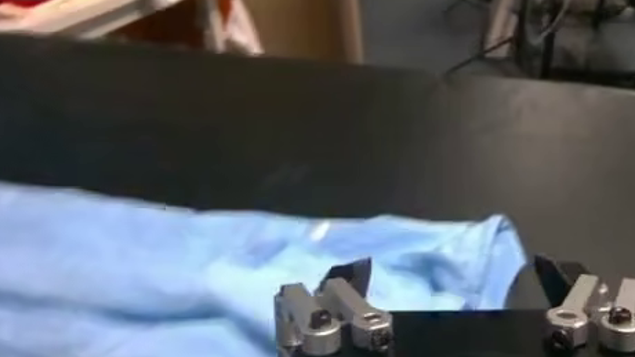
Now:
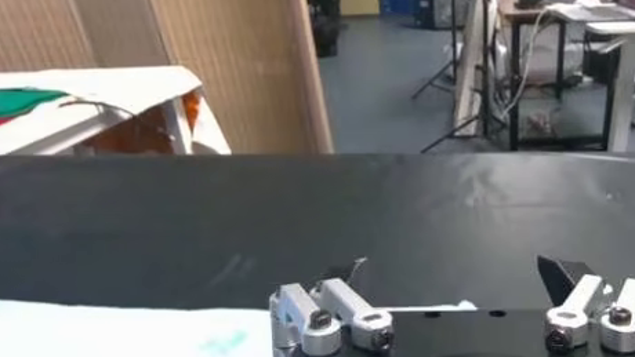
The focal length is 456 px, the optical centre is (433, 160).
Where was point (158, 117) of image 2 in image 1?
[191, 10]
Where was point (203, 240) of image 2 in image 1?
[249, 140]
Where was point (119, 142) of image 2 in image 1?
[149, 31]
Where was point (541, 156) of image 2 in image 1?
[589, 90]
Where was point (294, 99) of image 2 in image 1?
[326, 3]
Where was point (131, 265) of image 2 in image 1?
[182, 157]
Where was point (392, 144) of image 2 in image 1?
[420, 59]
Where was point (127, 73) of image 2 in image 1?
out of view
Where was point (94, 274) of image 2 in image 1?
[148, 163]
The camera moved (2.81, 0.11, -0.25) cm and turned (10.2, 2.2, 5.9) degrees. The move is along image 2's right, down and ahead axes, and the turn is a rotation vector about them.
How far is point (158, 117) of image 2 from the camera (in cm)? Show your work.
Match in image 1: (191, 10)
Lens distortion: small
With the camera's turn undone = (191, 10) rotated by (-10.2, -2.2, -5.9) degrees = (168, 119)
Parallax in x = 168 - 158 = 10 px
Pixels from centre = 168 - 433 = -265 px
Depth = (focal length * move right - pixels from centre * move ahead) / parallax = (456 * 2.81 - (-265) * (-0.25)) / 10 = (1281.36 - 66.25) / 10 = 1215.11 / 10 = 121.5 cm
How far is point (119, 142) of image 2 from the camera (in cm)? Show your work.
Match in image 1: (149, 31)
Lens distortion: small
With the camera's turn undone = (149, 31) rotated by (-10.2, -2.2, -5.9) degrees = (125, 143)
Parallax in x = 125 - 119 = 6 px, too small to triangulate
Estimated depth: about 125.5 cm
